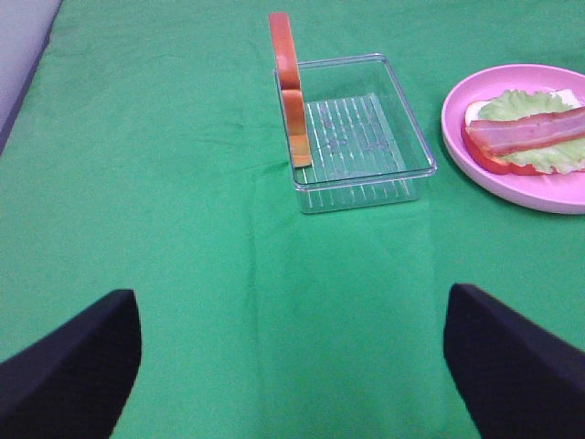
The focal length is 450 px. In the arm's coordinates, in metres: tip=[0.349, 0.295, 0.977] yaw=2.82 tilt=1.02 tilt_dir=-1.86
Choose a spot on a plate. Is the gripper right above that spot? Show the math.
Plate: at (558, 194)
Spot straight below the gripper: below the image
Gap right in the image ≈ 0.251 m
Gap up in the image ≈ 0.224 m
Image right, in the arm's axes = (cos(yaw), sin(yaw)) = (cos(2.82), sin(2.82)) = (-0.949, 0.316)
Image up, in the arm's axes = (-sin(yaw), cos(yaw)) = (-0.316, -0.949)
Move = gap right * image right + gap up * image up = 0.251 * (-0.949, 0.316) + 0.224 * (-0.316, -0.949) = (-0.309, -0.133) m
New position = tip + move = (0.349, 0.295) + (-0.309, -0.133) = (0.040, 0.162) m
Length of the move = sqrt((-0.309)^2 + (-0.133)^2) = 0.336 m
Lined up (within 0.02 m)? 0.336 >= 0.02, so no
